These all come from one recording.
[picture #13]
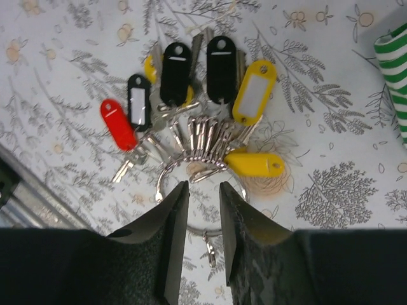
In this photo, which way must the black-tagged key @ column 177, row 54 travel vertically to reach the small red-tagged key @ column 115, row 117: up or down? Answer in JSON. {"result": "down"}
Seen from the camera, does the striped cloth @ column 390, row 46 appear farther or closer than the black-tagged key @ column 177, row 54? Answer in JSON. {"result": "closer"}
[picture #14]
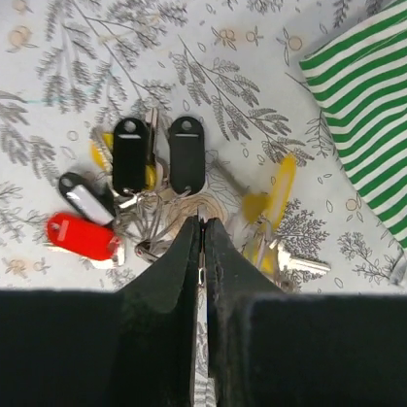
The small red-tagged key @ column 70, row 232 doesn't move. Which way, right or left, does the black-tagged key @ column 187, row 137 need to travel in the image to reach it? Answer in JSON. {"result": "left"}
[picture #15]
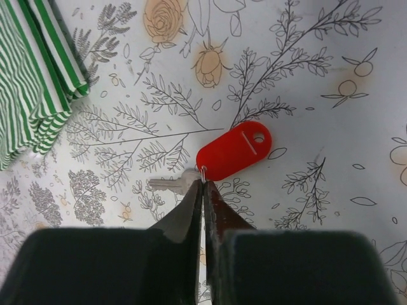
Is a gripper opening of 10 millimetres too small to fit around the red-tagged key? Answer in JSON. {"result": true}
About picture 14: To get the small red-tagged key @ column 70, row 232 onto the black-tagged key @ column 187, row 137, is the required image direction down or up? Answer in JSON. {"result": "up"}
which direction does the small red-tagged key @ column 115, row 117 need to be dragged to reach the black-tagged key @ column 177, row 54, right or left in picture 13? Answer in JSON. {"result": "right"}
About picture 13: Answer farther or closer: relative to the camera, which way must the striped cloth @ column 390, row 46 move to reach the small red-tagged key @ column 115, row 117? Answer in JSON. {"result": "farther"}
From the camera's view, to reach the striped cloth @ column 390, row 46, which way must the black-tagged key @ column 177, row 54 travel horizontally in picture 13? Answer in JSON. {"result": "right"}
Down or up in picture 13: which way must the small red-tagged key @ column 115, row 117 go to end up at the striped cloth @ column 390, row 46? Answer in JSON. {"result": "up"}
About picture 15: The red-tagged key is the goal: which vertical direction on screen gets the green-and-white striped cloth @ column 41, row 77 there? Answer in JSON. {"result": "down"}
